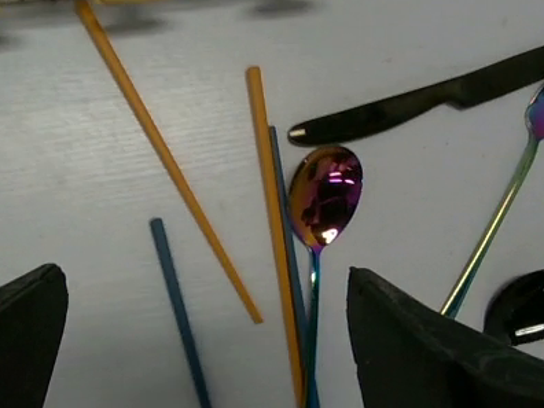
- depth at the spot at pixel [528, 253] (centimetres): 32.6
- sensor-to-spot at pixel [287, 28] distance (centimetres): 29.6
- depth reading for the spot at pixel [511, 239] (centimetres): 32.4
